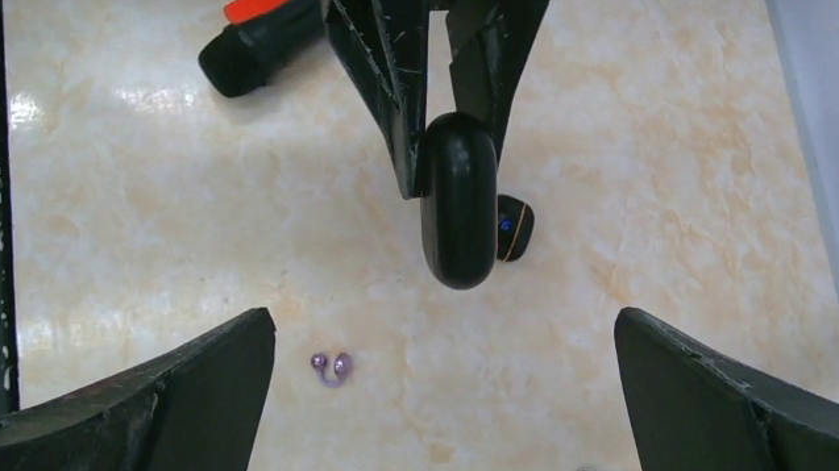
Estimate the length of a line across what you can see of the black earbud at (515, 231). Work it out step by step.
Actual size: about 5.0 cm
Edges: (515, 260), (516, 199)
Size in the image = sqrt((516 - 515)^2 + (260 - 199)^2) = 61 px
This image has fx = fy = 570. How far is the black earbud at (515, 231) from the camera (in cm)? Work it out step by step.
Distance = focal length * actual size / size in the image = 570 * 5.0 / 61 = 46.7 cm
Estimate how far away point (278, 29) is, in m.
0.423
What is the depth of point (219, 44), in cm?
40.9
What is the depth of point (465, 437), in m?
0.447
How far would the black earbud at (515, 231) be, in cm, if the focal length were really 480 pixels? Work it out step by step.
Distance = focal length * actual size / size in the image = 480 * 5.0 / 61 = 39.3 cm
